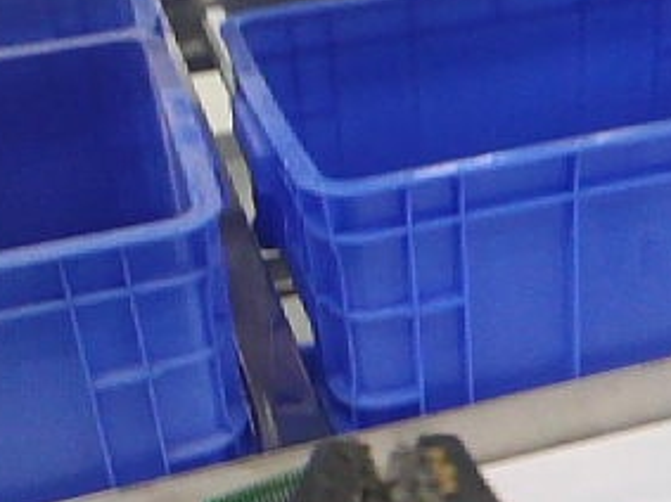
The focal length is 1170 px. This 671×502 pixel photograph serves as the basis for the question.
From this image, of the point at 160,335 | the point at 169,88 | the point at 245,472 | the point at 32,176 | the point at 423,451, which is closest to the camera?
the point at 423,451

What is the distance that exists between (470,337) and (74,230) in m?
0.360

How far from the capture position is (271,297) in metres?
0.769

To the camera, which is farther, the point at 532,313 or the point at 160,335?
the point at 532,313

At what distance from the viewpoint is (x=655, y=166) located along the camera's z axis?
60.6 centimetres

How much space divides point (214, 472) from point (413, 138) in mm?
353

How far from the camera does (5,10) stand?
1066 mm

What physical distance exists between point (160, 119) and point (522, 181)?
0.295m

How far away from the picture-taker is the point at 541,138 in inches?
35.50

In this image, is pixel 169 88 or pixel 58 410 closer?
pixel 58 410

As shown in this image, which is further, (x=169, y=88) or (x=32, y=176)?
(x=32, y=176)

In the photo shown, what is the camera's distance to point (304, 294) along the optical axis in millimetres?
703

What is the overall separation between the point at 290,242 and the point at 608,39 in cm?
33.6

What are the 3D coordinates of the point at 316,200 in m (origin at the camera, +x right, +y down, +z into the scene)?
(-0.009, -0.025, 0.584)

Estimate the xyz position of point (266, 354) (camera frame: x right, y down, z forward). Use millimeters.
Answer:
(-42, 63, 714)

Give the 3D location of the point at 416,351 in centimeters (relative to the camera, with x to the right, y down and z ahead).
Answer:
(4.3, 5.4, 62.5)

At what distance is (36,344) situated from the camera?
1.861 ft

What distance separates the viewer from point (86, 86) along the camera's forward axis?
0.826m

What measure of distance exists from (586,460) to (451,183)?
0.184m

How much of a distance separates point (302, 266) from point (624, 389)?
7.74 inches

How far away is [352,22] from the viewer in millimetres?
839

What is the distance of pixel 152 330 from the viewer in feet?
1.899

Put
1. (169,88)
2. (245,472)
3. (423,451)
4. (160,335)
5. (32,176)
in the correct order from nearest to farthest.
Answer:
1. (423,451)
2. (160,335)
3. (245,472)
4. (169,88)
5. (32,176)
